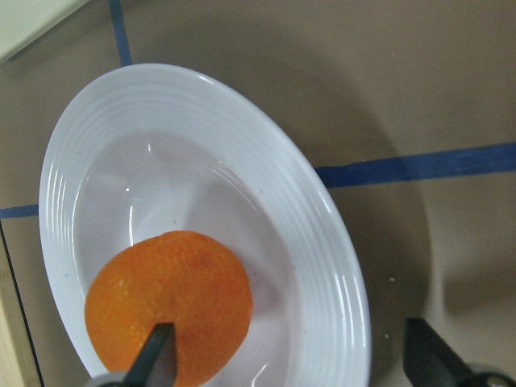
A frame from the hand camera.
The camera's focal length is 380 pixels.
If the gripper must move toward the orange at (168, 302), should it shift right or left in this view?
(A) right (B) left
B
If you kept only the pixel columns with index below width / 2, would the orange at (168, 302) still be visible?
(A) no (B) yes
B
